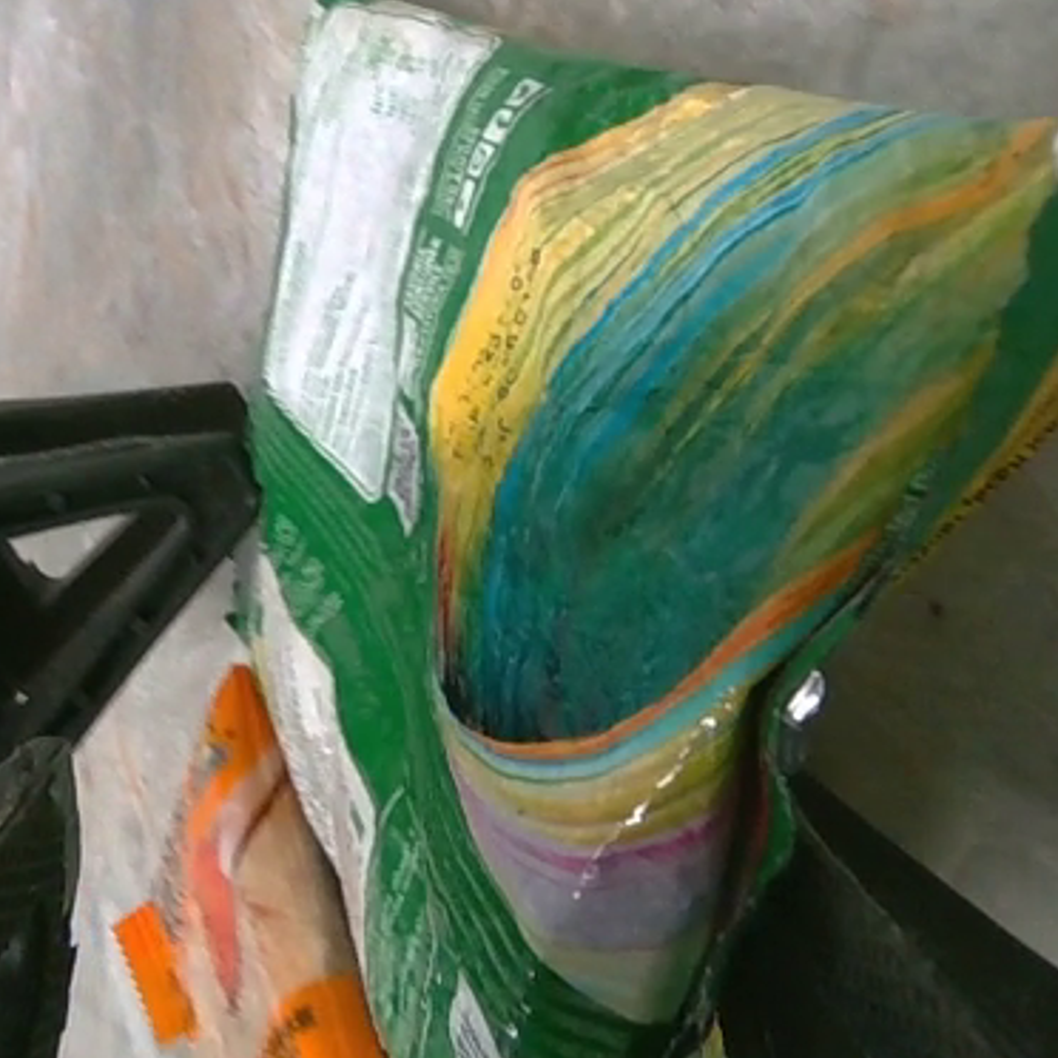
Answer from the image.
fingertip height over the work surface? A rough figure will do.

2 in.

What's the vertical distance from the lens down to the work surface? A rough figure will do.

4 in.

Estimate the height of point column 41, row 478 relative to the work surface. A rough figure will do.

2 in.

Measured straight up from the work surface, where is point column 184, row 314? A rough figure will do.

0 in.

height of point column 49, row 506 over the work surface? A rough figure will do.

2 in.

